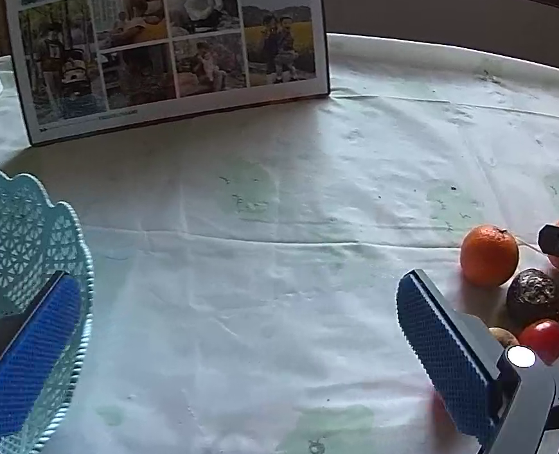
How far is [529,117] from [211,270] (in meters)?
0.370

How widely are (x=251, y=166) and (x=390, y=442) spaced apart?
21.2 cm

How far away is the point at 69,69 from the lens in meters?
0.284

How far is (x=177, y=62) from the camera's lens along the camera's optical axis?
31.3cm

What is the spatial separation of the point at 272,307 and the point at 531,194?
0.231 meters

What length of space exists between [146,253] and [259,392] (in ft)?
0.364

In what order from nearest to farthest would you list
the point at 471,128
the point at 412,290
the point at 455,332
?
the point at 455,332, the point at 412,290, the point at 471,128

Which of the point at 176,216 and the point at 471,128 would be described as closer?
the point at 176,216

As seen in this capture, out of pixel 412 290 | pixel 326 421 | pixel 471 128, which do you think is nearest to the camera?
pixel 412 290

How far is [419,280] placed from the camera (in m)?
0.107

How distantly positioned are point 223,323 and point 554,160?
33.2cm

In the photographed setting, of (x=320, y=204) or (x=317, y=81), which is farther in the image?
(x=317, y=81)

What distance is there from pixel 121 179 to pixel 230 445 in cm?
20.6

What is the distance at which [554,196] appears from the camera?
0.910 feet

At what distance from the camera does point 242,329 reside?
20.4cm

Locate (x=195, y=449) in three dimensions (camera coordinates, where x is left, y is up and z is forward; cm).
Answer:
(3.5, -10.3, 15.8)

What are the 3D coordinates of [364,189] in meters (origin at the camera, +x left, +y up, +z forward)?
(-0.061, 0.026, 0.279)

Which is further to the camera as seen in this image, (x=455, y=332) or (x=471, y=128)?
(x=471, y=128)

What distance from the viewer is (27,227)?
200 mm

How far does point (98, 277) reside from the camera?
0.716 ft

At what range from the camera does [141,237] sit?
0.795 ft

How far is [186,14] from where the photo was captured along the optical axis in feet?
0.968

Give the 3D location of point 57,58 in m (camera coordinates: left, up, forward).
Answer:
(0.189, 0.140, 0.276)
